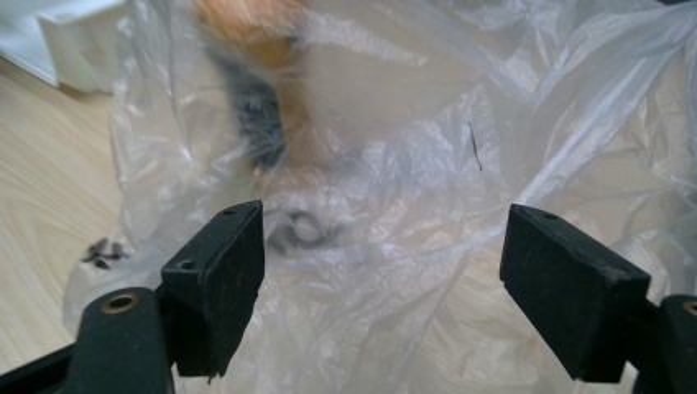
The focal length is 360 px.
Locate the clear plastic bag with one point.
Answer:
[395, 189]

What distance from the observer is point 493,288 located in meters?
0.20

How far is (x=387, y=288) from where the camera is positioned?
0.634 feet

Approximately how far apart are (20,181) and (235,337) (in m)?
0.30

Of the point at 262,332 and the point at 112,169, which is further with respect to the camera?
the point at 112,169

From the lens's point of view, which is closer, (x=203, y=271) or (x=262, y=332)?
(x=203, y=271)

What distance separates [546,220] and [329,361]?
12.4 cm

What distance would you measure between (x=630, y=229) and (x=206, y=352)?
0.854ft

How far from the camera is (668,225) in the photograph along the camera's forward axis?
22.5 cm

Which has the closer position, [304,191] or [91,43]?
[304,191]

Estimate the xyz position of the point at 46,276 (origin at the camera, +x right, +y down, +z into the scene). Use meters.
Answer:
(-0.186, 0.049, 0.219)

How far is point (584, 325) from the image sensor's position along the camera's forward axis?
0.07 metres

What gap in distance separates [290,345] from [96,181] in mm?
211

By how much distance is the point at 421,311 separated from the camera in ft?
0.62

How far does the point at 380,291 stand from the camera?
19.3cm

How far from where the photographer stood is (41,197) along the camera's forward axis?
26.4cm

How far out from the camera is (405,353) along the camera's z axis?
17.9cm

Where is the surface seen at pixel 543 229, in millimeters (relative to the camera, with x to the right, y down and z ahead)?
(44, 7, 80)
